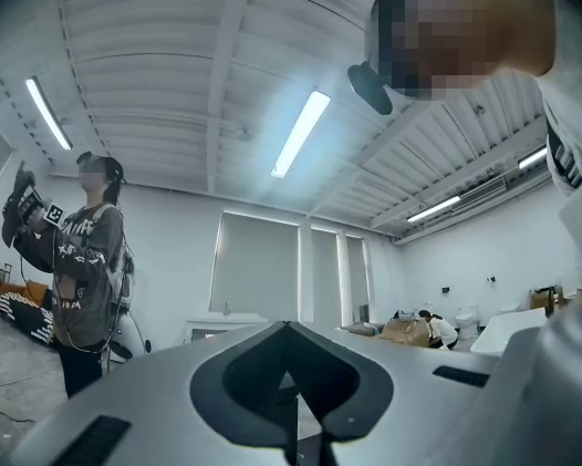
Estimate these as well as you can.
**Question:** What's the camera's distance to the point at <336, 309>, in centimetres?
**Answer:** Approx. 323.2 cm

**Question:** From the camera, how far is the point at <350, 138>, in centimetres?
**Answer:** Approx. 190.6 cm

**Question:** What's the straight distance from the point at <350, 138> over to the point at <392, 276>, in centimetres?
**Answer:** Approx. 379.1 cm

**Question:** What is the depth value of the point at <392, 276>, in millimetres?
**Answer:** Approx. 4066 mm

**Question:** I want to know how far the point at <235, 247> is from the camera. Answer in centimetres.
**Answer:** Approx. 282.7 cm

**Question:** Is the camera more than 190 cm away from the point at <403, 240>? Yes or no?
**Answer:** Yes

